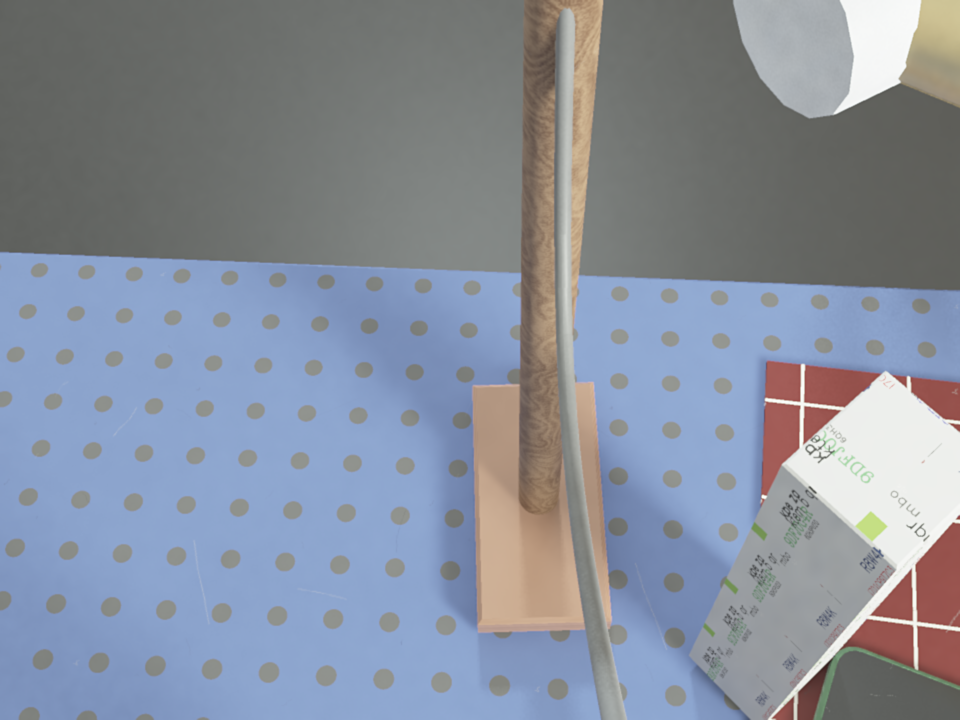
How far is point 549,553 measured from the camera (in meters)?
0.514

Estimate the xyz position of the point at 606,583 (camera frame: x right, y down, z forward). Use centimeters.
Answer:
(5.3, 9.4, 50.8)

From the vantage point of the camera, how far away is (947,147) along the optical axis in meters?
1.788

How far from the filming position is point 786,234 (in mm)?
1720

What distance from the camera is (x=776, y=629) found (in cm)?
40.7

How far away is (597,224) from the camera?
5.697ft

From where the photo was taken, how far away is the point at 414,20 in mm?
1936

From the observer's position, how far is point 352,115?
1.844 m

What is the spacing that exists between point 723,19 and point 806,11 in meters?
1.631

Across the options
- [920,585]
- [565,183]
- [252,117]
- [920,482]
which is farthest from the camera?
[252,117]

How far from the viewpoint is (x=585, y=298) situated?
23.31 inches

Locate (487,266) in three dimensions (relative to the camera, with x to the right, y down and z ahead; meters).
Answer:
(0.011, -0.133, 1.706)

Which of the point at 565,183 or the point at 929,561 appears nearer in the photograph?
the point at 565,183

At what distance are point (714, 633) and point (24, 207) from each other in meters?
1.556

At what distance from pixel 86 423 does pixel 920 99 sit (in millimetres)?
1588

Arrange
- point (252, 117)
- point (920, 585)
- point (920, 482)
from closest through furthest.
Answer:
1. point (920, 482)
2. point (920, 585)
3. point (252, 117)

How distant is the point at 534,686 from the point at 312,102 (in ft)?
4.872

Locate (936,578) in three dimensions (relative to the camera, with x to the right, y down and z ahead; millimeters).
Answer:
(196, 94, 517)

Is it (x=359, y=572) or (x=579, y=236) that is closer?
(x=579, y=236)

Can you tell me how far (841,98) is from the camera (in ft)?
1.243

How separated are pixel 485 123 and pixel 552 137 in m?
1.562

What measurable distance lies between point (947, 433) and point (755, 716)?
0.641 feet

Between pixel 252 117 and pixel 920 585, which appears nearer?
pixel 920 585
